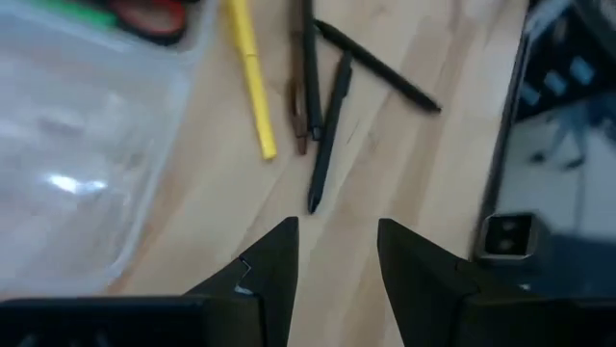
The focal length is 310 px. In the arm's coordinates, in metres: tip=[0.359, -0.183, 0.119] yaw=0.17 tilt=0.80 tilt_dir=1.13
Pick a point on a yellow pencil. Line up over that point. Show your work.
Yellow pencil: pixel (257, 88)
Going straight down, the gripper lands at: (242, 246)
Error right in the picture ≈ 0.002 m
Error up in the picture ≈ 0.109 m
Picture right, in the arm's axes = (cos(yaw), sin(yaw)) = (cos(0.17), sin(0.17)) = (0.986, 0.169)
Picture up, in the arm's axes = (-sin(yaw), cos(yaw)) = (-0.169, 0.986)
Move = error right * picture right + error up * picture up = 0.002 * (0.986, 0.169) + 0.109 * (-0.169, 0.986) = (-0.016, 0.108) m
New position = tip + move = (0.359, -0.183) + (-0.016, 0.108) = (0.343, -0.075) m
Distance to move = sqrt((-0.016)^2 + 0.108^2) = 0.109 m
Lined up before the move (within 0.02 m)? 0.109 >= 0.02, so no
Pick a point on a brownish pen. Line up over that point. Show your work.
Brownish pen: pixel (295, 85)
Going straight down, the gripper lands at: (242, 246)
Error right in the picture ≈ 0.032 m
Error up in the picture ≈ 0.119 m
Picture right, in the arm's axes = (cos(yaw), sin(yaw)) = (cos(0.17), sin(0.17)) = (0.986, 0.169)
Picture up, in the arm's axes = (-sin(yaw), cos(yaw)) = (-0.169, 0.986)
Move = error right * picture right + error up * picture up = 0.032 * (0.986, 0.169) + 0.119 * (-0.169, 0.986) = (0.011, 0.123) m
New position = tip + move = (0.359, -0.183) + (0.011, 0.123) = (0.370, -0.060) m
Distance to move = sqrt(0.011^2 + 0.123^2) = 0.123 m
Lined up before the move (within 0.02 m)? 0.123 >= 0.02, so no
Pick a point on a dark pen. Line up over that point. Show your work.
Dark pen: pixel (345, 71)
Going straight down, the gripper lands at: (242, 246)
Error right in the picture ≈ 0.074 m
Error up in the picture ≈ 0.143 m
Picture right, in the arm's axes = (cos(yaw), sin(yaw)) = (cos(0.17), sin(0.17)) = (0.986, 0.169)
Picture up, in the arm's axes = (-sin(yaw), cos(yaw)) = (-0.169, 0.986)
Move = error right * picture right + error up * picture up = 0.074 * (0.986, 0.169) + 0.143 * (-0.169, 0.986) = (0.049, 0.154) m
New position = tip + move = (0.359, -0.183) + (0.049, 0.154) = (0.408, -0.029) m
Distance to move = sqrt(0.049^2 + 0.154^2) = 0.162 m
Lined up before the move (within 0.02 m)? 0.162 >= 0.02, so no
